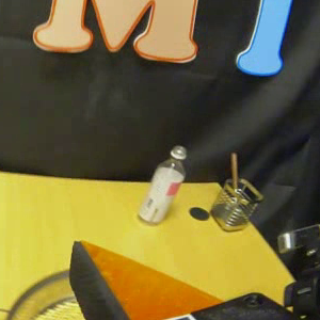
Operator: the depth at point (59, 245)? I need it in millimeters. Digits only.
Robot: 574
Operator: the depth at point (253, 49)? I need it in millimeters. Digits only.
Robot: 729
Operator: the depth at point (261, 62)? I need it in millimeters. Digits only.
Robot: 760
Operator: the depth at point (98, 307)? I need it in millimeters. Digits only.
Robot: 117
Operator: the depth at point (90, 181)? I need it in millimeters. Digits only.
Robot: 796
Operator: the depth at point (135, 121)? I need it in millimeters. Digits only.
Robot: 735
